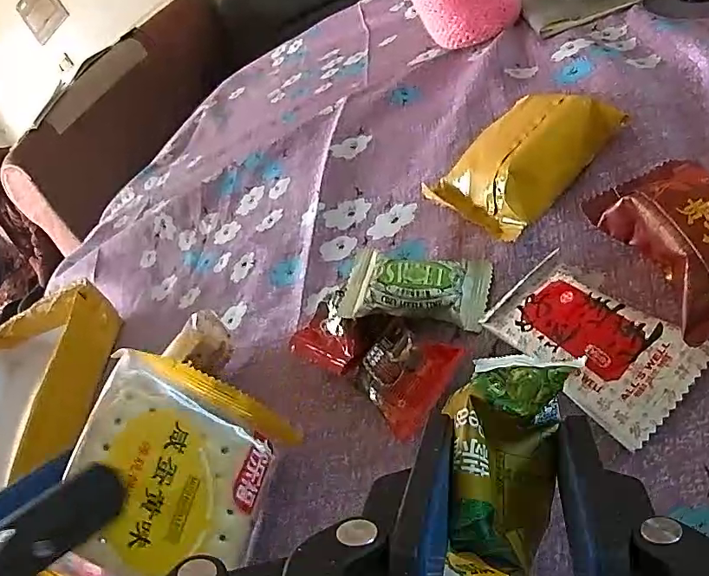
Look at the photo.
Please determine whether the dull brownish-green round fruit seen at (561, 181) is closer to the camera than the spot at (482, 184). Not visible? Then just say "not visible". not visible
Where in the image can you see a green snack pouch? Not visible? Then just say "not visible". (500, 478)
